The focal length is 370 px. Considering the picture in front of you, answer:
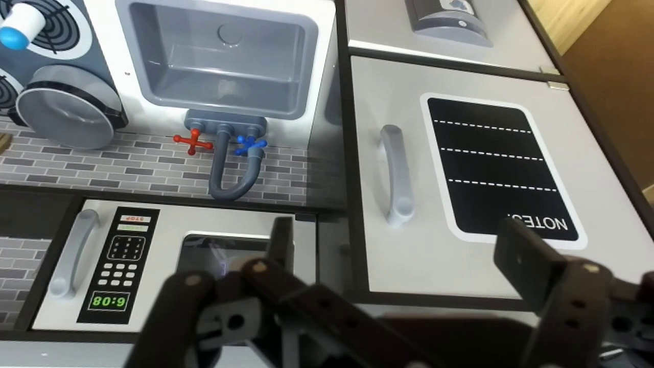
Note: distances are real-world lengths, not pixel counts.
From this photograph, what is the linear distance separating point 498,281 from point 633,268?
0.13 metres

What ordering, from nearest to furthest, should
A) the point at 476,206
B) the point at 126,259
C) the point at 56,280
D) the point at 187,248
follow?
1. the point at 476,206
2. the point at 56,280
3. the point at 126,259
4. the point at 187,248

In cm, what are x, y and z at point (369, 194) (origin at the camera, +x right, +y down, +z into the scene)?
(3.7, 0.8, 32.6)

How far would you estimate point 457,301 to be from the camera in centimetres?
28.1

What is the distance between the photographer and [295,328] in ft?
0.30

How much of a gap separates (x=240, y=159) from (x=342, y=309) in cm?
56.4

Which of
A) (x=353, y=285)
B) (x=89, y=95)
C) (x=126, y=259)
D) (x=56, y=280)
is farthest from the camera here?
(x=89, y=95)

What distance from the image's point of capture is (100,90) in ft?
1.80

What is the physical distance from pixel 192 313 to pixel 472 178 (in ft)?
1.04

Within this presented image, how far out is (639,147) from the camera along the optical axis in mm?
573

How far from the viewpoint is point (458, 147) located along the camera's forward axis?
376mm

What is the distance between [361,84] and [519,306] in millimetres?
261

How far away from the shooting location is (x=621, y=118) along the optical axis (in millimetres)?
611

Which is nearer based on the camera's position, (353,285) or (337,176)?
(353,285)

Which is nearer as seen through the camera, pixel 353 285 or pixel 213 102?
pixel 353 285

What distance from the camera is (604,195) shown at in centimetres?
36.3

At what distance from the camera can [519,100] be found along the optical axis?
0.43 meters

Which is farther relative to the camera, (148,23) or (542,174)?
(148,23)

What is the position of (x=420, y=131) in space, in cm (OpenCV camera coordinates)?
(9.6, -5.5, 38.2)

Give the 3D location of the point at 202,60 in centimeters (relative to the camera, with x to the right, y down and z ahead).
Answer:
(-20.5, -20.7, 61.8)

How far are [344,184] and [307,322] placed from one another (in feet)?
0.84

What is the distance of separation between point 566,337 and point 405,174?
235 millimetres

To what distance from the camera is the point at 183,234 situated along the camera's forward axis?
443mm
